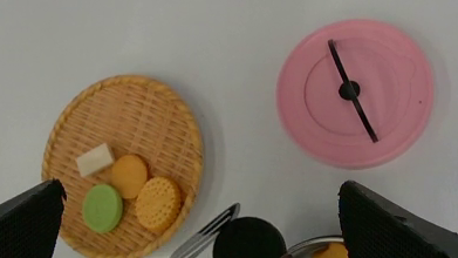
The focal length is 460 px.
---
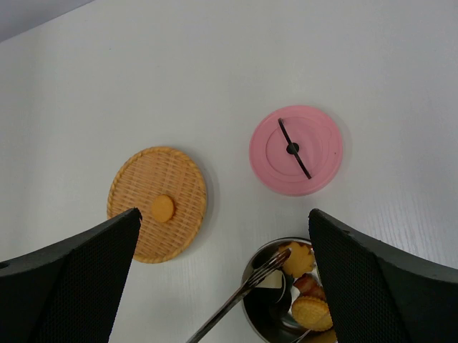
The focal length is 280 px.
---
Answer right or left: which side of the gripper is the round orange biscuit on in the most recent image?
right
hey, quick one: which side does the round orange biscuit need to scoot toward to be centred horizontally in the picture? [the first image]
right
